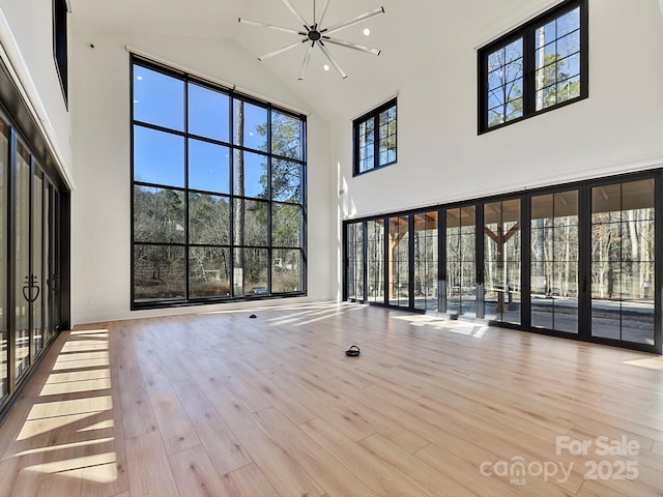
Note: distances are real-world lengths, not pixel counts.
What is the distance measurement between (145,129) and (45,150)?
3.40 metres

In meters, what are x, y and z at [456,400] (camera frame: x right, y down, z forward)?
(1.02, 1.24, 2.61)

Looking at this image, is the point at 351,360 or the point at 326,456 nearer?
the point at 326,456

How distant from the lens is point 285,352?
12.9 ft

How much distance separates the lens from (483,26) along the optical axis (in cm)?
548

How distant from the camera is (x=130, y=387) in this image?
9.41 feet

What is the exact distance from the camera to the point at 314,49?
23.8 ft

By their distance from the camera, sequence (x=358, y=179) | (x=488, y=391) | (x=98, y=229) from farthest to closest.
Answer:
(x=358, y=179), (x=98, y=229), (x=488, y=391)

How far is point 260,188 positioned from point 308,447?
6.78 meters

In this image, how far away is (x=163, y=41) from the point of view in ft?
21.4

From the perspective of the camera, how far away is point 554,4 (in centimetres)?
467

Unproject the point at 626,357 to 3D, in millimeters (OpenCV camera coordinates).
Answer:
(3478, 1290, 3766)

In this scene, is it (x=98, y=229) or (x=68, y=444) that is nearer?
(x=68, y=444)

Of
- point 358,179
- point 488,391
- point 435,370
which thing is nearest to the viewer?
point 488,391

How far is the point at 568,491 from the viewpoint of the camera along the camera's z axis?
1592mm

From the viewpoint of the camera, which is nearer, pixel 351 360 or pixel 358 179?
pixel 351 360

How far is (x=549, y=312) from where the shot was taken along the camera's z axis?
4.85 m

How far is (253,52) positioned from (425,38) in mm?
4053

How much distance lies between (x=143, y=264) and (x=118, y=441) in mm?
4909

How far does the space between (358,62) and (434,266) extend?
187 inches

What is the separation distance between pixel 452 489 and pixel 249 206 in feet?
23.0

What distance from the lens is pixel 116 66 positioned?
6012mm

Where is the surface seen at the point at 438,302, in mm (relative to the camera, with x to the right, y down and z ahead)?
(2172, 1102, 6465)
